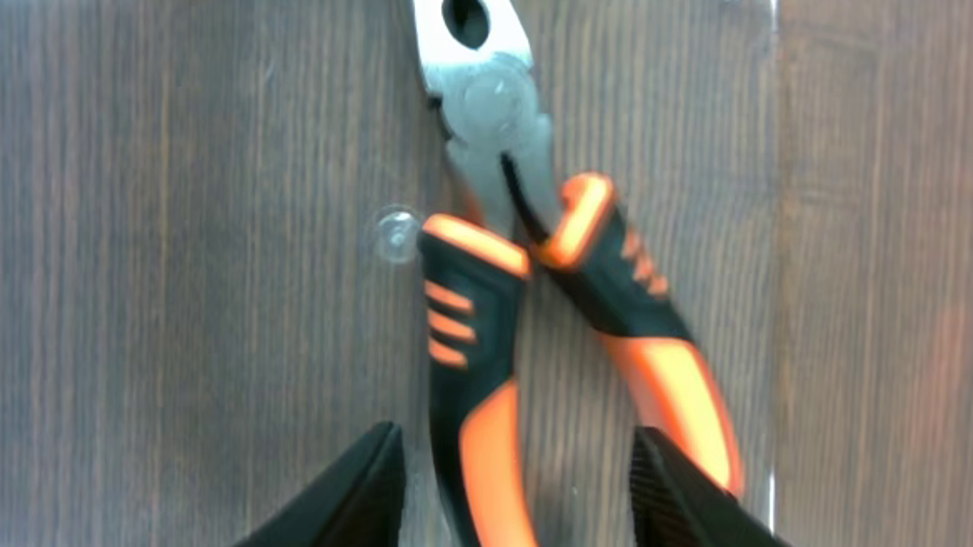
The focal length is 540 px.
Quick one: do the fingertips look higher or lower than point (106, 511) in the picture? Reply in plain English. In the picture, the fingertips appear higher than point (106, 511).
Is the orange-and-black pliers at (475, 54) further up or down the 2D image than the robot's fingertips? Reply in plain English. In the 2D image, the orange-and-black pliers at (475, 54) appears further up.
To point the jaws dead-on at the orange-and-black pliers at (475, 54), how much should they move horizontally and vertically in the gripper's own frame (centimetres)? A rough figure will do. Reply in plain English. The gripper should go 1 cm left and 6 cm up.
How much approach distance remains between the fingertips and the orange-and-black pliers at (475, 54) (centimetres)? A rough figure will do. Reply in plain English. Roughly 2 cm.
